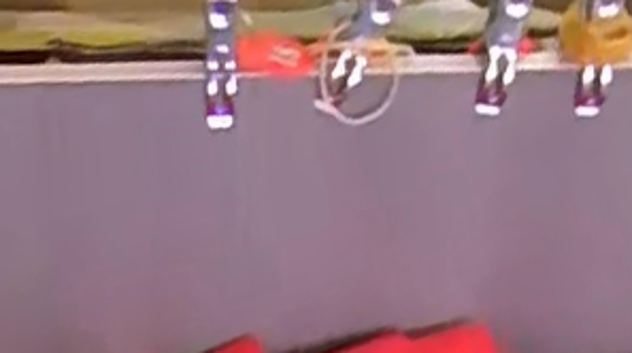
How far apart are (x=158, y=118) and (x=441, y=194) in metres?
0.135

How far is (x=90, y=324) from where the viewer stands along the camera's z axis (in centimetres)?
66.0

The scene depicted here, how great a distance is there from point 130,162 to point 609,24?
0.220 meters

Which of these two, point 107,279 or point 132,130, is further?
point 107,279

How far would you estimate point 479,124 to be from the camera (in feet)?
1.830

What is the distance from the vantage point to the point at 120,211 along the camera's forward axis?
60.4 centimetres

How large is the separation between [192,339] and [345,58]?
0.630ft

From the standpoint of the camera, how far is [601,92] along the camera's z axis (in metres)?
0.558

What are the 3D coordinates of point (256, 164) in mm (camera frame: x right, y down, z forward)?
(-27, -5, 567)

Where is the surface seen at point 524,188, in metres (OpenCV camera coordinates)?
(0.095, 0.006, 0.584)

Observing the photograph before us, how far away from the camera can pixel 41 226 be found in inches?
24.65

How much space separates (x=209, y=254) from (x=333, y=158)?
0.089 metres

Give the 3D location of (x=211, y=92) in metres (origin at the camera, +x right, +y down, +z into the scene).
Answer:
(-0.045, -0.036, 0.537)

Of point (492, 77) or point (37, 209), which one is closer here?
point (492, 77)

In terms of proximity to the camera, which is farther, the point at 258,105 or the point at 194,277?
the point at 194,277

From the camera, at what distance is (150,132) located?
21.99 inches

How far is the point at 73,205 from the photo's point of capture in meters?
0.605

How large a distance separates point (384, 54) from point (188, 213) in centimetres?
12.7

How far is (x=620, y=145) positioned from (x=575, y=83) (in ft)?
0.147

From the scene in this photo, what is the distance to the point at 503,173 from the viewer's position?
577 mm

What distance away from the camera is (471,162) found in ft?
1.868
